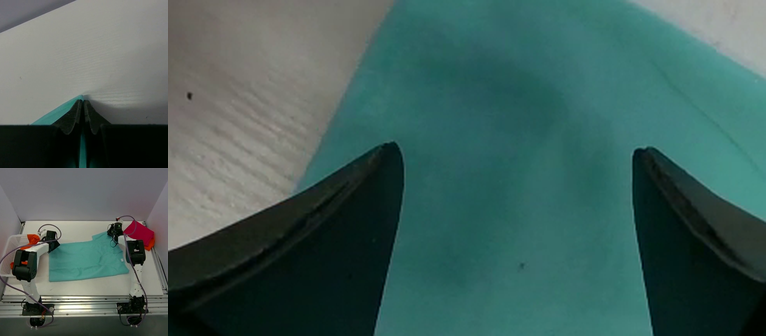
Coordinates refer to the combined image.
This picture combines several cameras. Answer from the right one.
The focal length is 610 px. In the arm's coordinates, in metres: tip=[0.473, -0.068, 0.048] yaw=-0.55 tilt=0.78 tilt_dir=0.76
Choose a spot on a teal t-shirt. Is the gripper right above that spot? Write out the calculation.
Teal t-shirt: at (512, 81)
Where the gripper would land: (498, 135)
Offset right in the image ≈ 0.004 m
Offset up in the image ≈ 0.015 m
Image right, in the arm's axes = (cos(yaw), sin(yaw)) = (cos(-0.55), sin(-0.55)) = (0.853, -0.523)
Image up, in the arm's axes = (-sin(yaw), cos(yaw)) = (0.523, 0.853)
Move = offset right × image right + offset up × image up = 0.004 × (0.853, -0.523) + 0.015 × (0.523, 0.853) = (0.011, 0.011) m
New position = tip + move = (0.473, -0.068) + (0.011, 0.011) = (0.484, -0.057) m
Length of the move = √(0.011² + 0.011²) = 0.016 m
Lined up (within 0.02 m)? 0.016 < 0.02, so yes
